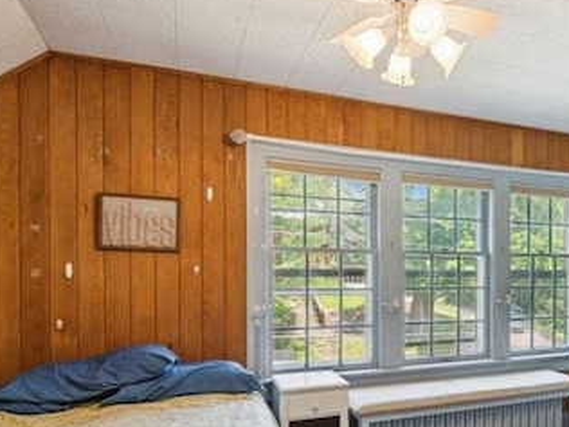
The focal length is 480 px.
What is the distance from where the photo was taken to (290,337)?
3290mm

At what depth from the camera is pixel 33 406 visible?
8.09 feet

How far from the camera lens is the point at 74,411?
246 cm

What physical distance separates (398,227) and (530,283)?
1343 mm

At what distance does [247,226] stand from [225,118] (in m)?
0.70

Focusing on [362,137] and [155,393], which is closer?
[155,393]

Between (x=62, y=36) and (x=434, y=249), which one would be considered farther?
(x=434, y=249)

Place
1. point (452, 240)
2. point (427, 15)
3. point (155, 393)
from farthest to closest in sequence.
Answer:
point (452, 240), point (155, 393), point (427, 15)

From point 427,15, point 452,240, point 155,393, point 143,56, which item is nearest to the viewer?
point 427,15

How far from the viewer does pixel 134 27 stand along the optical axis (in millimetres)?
2694

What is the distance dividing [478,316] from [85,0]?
10.5ft

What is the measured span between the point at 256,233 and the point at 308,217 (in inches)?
15.9

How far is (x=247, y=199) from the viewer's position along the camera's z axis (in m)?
3.23

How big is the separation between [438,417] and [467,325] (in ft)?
3.14

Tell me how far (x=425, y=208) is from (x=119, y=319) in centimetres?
221

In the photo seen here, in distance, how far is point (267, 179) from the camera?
3294 mm

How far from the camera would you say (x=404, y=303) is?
344 cm

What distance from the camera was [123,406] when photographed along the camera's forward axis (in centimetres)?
247

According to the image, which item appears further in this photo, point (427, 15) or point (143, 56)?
point (143, 56)

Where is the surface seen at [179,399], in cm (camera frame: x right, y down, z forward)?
(-50, 95, 252)

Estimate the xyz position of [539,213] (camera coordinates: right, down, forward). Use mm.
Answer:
(2208, -7, 3793)

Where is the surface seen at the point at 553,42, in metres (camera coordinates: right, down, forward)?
(1.38, -0.88, 2.30)

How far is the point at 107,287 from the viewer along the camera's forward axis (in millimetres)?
3046
